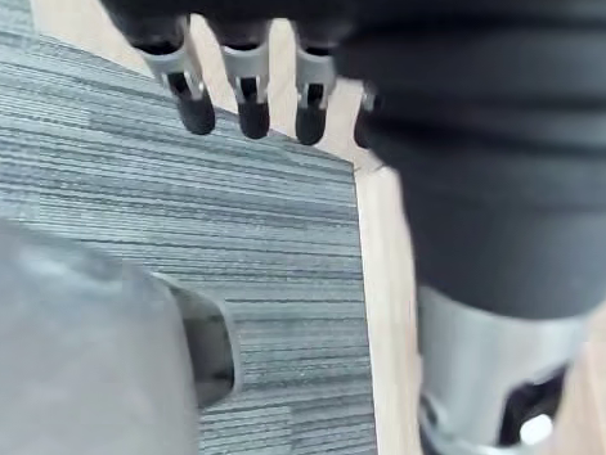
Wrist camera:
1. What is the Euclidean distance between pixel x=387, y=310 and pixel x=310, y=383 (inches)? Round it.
5 in.
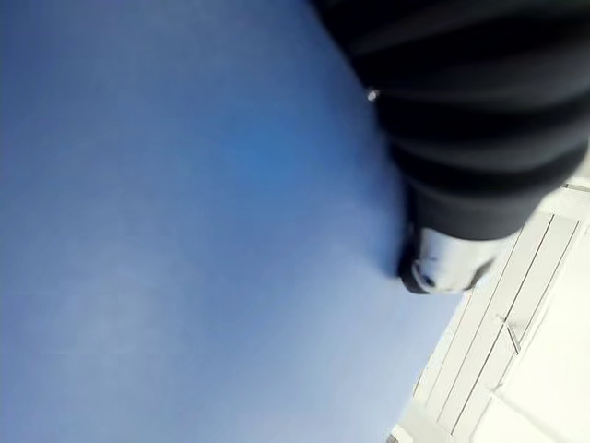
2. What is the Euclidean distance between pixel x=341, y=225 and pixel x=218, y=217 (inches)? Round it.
1 in.
